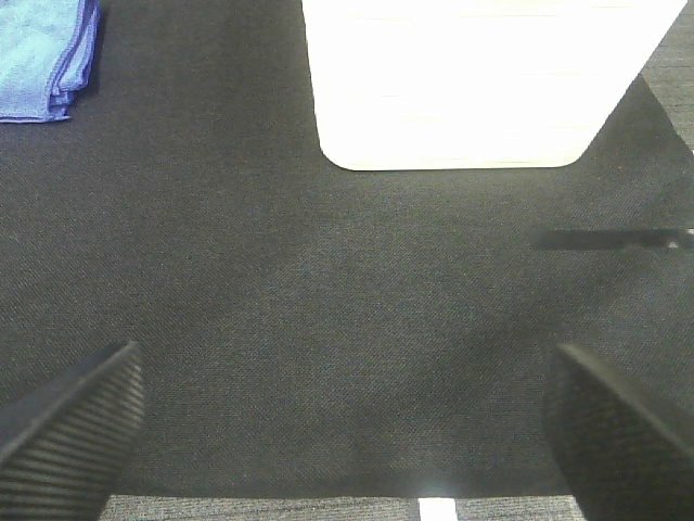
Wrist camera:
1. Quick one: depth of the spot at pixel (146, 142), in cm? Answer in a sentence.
From where the picture was taken, the spot at pixel (146, 142) is about 46 centimeters away.
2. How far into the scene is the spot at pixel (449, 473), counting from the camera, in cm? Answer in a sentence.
In camera coordinates, the spot at pixel (449, 473) has a depth of 31 centimeters.
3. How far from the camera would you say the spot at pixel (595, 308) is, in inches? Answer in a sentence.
The estimated depth of the spot at pixel (595, 308) from the camera is 15 inches.
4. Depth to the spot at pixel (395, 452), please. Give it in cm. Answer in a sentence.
The camera sees the spot at pixel (395, 452) at a depth of 32 centimeters.
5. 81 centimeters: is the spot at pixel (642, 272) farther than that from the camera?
no
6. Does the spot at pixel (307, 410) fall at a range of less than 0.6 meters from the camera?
yes
